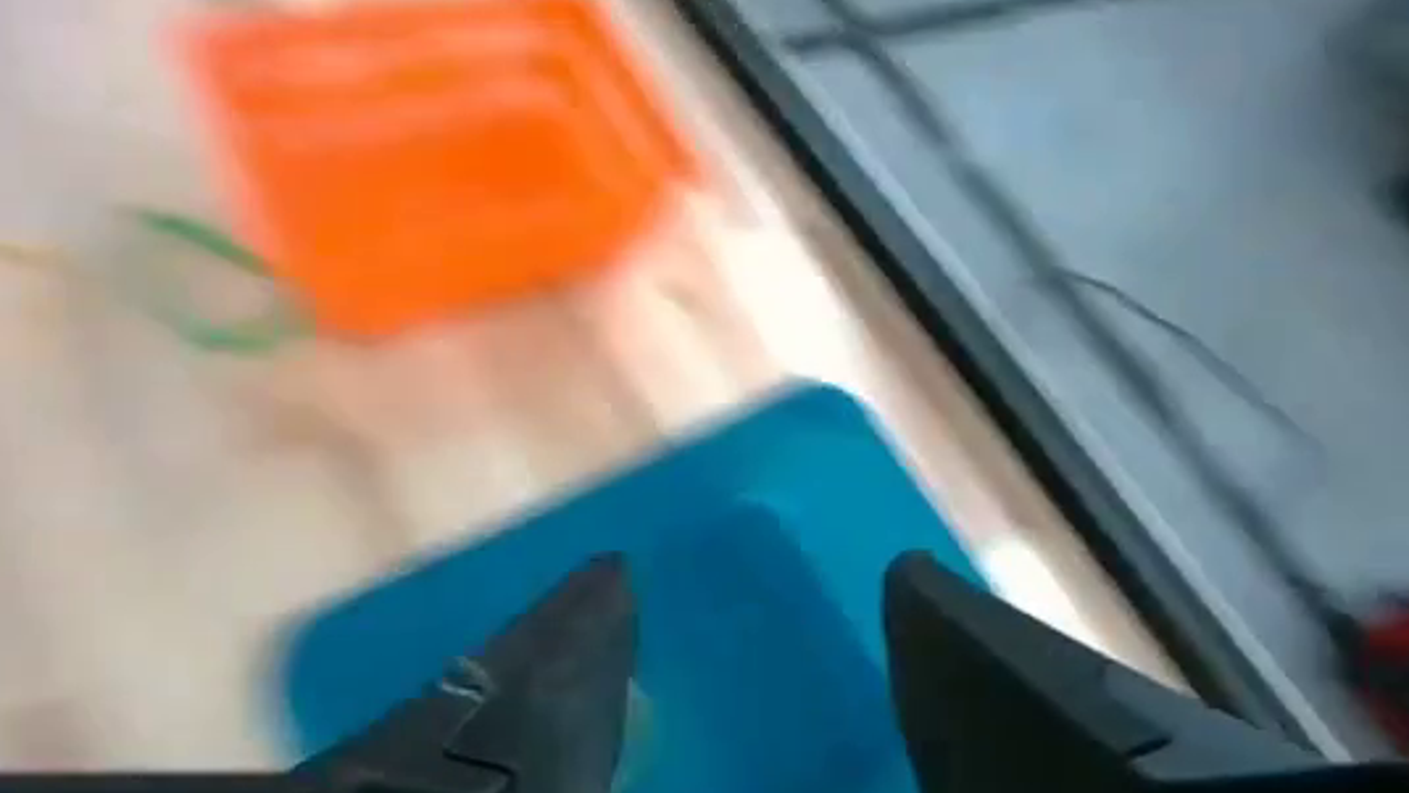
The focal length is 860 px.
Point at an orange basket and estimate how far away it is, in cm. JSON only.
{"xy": [451, 151], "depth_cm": 36.2}
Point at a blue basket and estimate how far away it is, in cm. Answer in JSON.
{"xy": [762, 520], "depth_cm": 31.7}
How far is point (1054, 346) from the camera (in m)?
1.59
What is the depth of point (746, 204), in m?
0.39
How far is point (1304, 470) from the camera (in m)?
1.60
